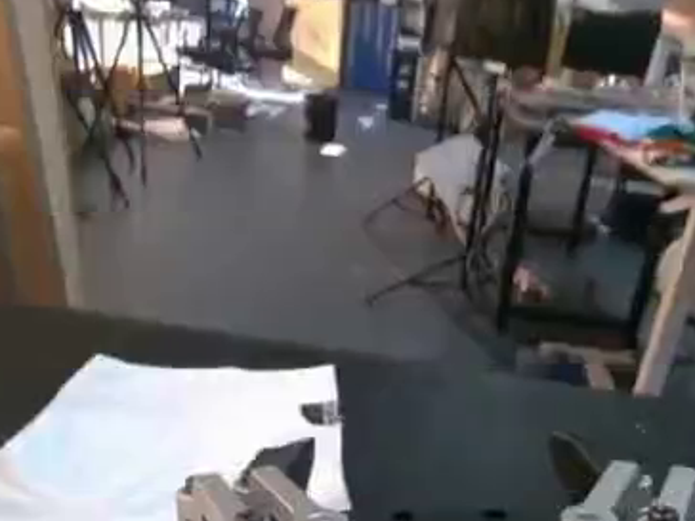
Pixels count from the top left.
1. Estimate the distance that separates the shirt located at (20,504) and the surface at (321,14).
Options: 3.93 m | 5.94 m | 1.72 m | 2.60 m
5.94 m
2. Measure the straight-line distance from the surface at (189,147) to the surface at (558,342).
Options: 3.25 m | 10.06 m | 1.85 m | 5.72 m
3.25 m
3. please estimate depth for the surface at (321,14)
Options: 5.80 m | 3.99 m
5.80 m
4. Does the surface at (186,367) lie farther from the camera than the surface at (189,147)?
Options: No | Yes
No
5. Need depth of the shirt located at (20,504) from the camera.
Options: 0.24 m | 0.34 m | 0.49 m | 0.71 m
0.34 m
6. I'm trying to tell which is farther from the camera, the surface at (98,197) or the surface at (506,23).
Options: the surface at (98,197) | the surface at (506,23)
the surface at (98,197)
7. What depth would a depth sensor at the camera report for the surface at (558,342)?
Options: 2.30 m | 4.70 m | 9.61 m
2.30 m
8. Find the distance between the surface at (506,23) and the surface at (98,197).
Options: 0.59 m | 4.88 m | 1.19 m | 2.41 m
2.41 m
